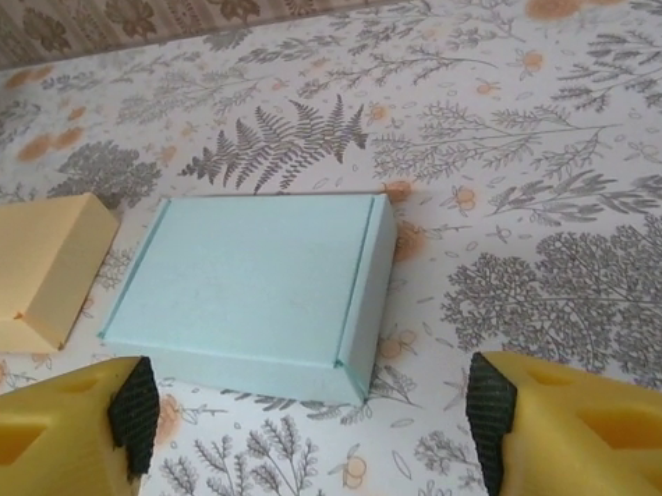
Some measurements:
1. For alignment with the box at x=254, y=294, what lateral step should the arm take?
Left by 27 millimetres.
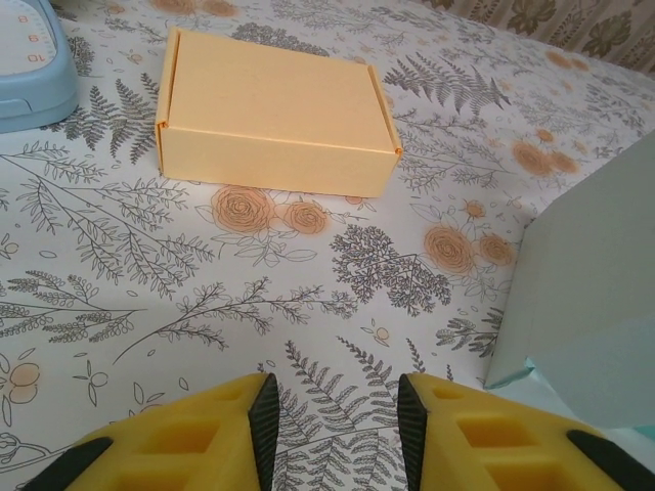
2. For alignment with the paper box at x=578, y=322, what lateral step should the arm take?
Right by 108 millimetres.
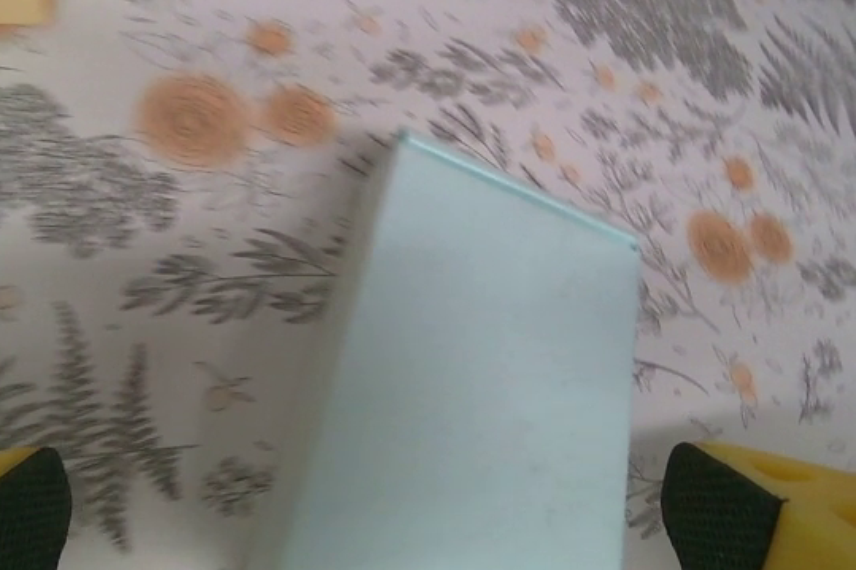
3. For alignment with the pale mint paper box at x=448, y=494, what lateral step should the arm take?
Right by 25 millimetres.
